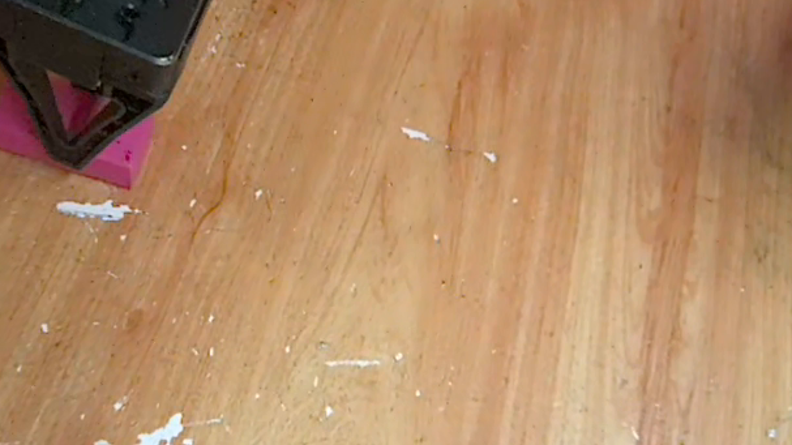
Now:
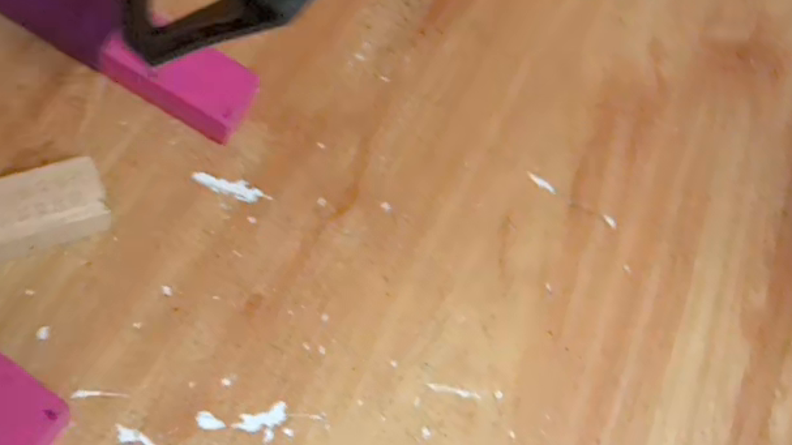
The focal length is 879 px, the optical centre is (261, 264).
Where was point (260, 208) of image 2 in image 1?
[129, 223]
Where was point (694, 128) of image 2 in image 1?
[564, 44]
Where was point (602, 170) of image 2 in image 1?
[475, 107]
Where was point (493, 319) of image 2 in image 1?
[383, 281]
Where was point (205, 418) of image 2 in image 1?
out of view
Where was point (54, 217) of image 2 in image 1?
out of view
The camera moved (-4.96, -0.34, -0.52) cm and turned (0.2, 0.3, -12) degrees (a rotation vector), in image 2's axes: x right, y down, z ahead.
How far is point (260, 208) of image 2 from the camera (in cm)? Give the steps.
Same point in image 1: (129, 223)
Lens distortion: small
Without the rotation = (129, 223) rotated by (-0.2, -0.3, 12) degrees = (135, 199)
Shift in x = 135 − 260 = -125 px
Pixels from centre = 135 − 261 = -126 px
Depth = (focal length × move right − pixels from centre × move ahead) ÷ shift = (879 × (-4.96) − (-126) × (-0.52)) ÷ (-125) = (-4359.84 − 65.52) ÷ (-125) = -4425.36 ÷ (-125) = 35.4 cm
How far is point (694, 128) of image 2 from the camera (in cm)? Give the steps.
Same point in image 1: (564, 44)
Lens distortion: small, but non-square pixels can throw off triangulation
Estimated depth ≈ 41.9 cm
